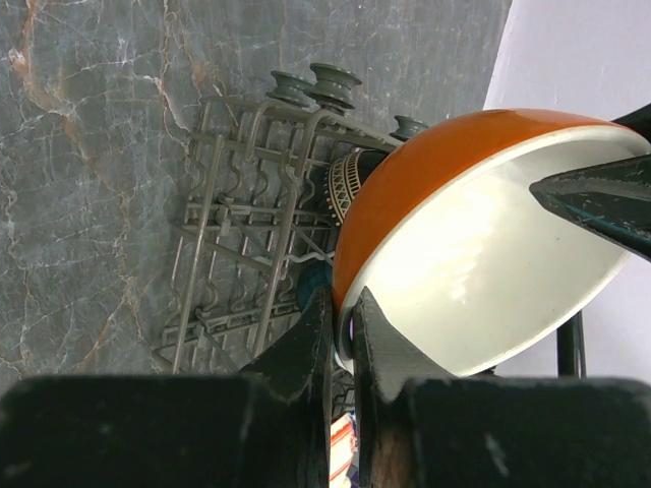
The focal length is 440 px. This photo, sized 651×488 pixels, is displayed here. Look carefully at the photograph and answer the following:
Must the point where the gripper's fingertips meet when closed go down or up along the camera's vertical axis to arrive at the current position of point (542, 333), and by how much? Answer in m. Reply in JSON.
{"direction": "down", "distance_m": 0.021}

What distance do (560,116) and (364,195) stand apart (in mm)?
60

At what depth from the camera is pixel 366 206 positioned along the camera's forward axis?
127mm

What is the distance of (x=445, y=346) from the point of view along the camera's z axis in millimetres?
187

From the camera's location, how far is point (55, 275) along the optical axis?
0.232 m

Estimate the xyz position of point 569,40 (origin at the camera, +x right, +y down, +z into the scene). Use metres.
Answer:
(0.372, -0.311, 0.646)

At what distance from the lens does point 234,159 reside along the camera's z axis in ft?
0.999

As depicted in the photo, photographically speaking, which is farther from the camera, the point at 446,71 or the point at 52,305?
the point at 446,71

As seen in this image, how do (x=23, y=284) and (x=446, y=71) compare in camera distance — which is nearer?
(x=23, y=284)

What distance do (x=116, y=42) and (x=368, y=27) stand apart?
0.232 m

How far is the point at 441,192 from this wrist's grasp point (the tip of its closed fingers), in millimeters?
56

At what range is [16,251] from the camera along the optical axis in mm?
213

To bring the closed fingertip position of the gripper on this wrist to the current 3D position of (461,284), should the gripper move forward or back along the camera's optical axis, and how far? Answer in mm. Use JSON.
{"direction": "forward", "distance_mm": 44}

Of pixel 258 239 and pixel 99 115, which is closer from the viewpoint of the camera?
pixel 99 115

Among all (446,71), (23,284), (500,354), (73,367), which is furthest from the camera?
(446,71)

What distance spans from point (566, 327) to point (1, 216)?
0.632 meters

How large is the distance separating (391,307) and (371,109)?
294mm

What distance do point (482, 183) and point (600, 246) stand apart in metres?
0.051

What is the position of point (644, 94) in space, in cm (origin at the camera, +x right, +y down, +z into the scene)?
(45.9, -21.6, 60.2)

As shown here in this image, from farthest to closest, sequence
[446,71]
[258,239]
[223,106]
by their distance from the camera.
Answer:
[446,71]
[258,239]
[223,106]

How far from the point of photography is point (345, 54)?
36.6 cm

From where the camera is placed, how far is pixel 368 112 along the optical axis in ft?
1.393

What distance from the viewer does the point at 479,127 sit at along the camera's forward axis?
0.397 ft

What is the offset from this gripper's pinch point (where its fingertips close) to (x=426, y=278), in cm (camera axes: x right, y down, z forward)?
(3.8, -0.3, 3.9)

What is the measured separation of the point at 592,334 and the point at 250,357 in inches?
22.98

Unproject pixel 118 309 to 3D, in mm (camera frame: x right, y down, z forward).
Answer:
(-123, 39, 269)

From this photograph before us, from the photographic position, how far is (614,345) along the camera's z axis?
67.0 cm
